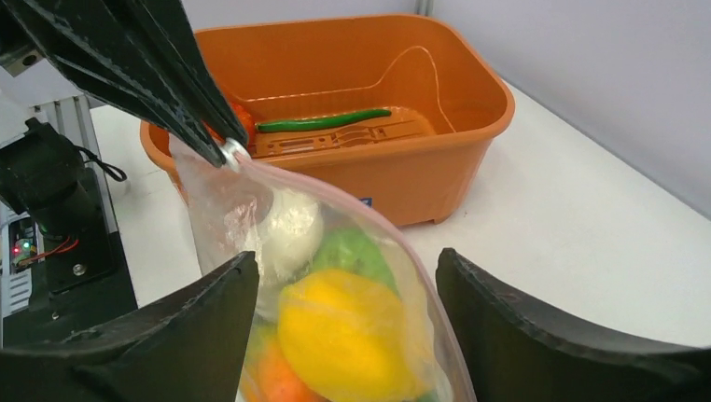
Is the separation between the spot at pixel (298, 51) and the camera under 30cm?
No.

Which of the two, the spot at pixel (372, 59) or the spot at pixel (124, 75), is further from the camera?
That would be the spot at pixel (372, 59).

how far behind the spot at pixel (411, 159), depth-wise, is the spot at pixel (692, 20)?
11.8cm more distance.

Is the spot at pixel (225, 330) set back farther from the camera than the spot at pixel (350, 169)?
No.

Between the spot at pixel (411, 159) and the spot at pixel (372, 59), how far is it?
It's about 26.9cm.

